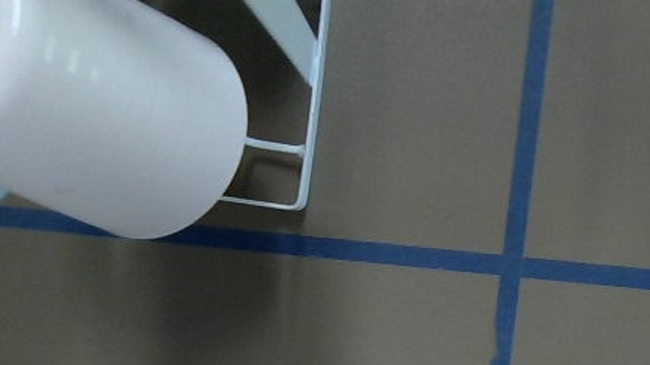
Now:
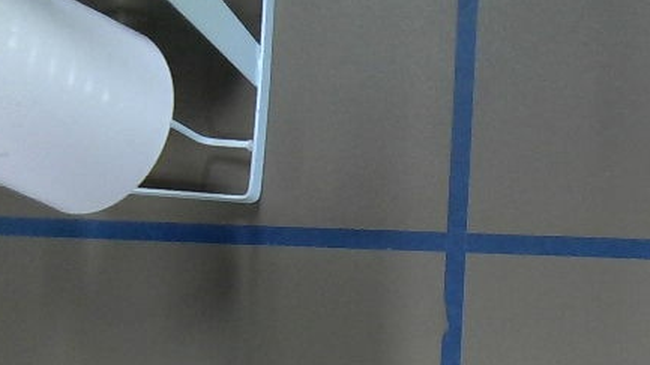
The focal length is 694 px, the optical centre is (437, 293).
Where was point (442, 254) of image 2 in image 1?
[496, 277]
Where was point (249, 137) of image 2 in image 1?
[301, 142]
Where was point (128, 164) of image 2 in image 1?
[198, 194]
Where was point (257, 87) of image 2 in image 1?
[312, 87]
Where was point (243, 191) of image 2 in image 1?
[292, 201]
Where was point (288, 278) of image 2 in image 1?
[333, 293]
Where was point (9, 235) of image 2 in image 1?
[25, 227]
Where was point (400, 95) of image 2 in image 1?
[462, 105]
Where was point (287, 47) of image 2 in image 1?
[343, 42]
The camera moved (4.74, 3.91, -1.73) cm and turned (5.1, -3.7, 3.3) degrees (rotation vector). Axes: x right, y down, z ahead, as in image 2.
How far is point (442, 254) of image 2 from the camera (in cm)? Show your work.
In image 1: (496, 277)
Lens distortion: small
Corrected for the turn = (496, 277) rotated by (-5.1, 3.7, -3.3) degrees = (542, 334)
Parallax in x = 542 - 442 = 100 px
Pixels from centre = 542 - 437 = 105 px
Depth = (focal length * move right - pixels from centre * move ahead) / parallax = (694 * 4.74 - 105 * (-1.73)) / 100 = (3289.56 - (-181.65)) / 100 = 3471.21 / 100 = 34.7 cm
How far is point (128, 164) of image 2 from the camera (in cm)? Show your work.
In image 1: (198, 194)
Lens distortion: small
Corrected for the turn = (198, 194) rotated by (-5.1, 3.7, -3.3) degrees = (245, 270)
Parallax in x = 245 - 128 = 117 px
Pixels from centre = 245 - 437 = -192 px
Depth = (focal length * move right - pixels from centre * move ahead) / parallax = (694 * 4.74 - (-192) * (-1.73)) / 117 = (3289.56 - 332.16) / 117 = 2957.4 / 117 = 25.3 cm
